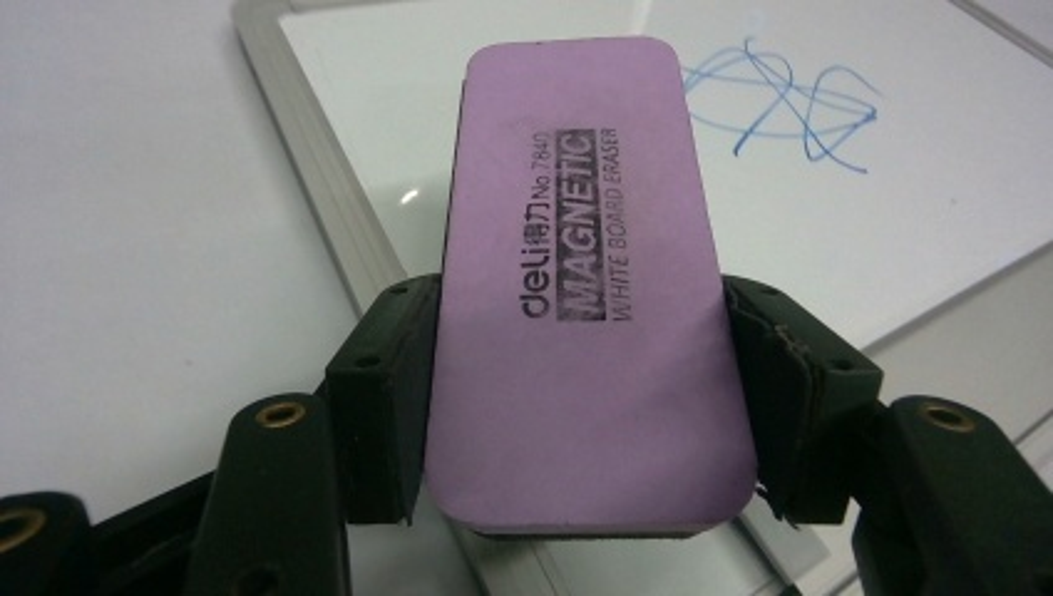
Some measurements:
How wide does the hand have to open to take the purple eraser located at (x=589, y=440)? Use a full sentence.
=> The true width of the purple eraser located at (x=589, y=440) is 4.6 cm.
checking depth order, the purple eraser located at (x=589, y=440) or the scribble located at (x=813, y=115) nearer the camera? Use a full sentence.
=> In the depth comparison of the purple eraser located at (x=589, y=440) and the scribble located at (x=813, y=115), the closer one is the purple eraser.
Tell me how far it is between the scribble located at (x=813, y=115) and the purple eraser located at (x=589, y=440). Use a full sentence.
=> The actual distance between the scribble located at (x=813, y=115) and the purple eraser located at (x=589, y=440) is close to 24.4 cm.
